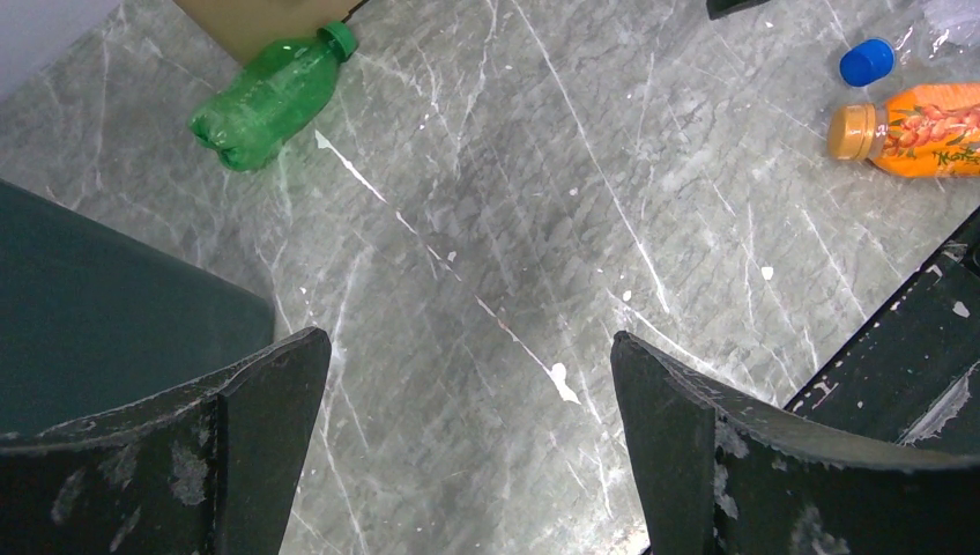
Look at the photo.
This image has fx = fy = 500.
The Euclidean distance from the small orange plastic bottle at (917, 133) to the green bottle at (243, 124) measures 19.5 inches.
Taking its longest dimension, the green bottle at (243, 124) measures about 6.2 inches.
